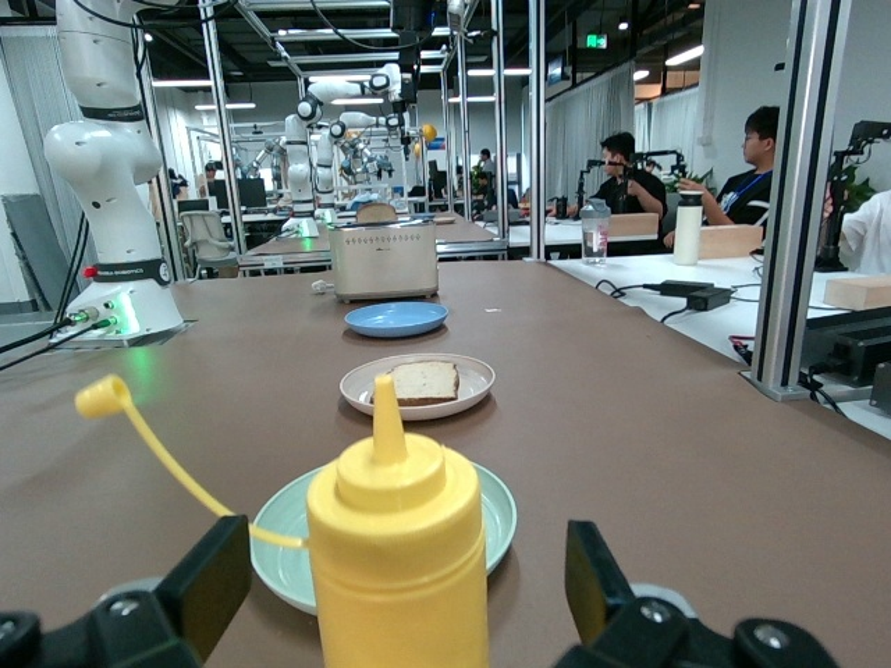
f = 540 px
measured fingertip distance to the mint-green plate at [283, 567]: 9.9in
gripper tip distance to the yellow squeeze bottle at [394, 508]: 0.4in
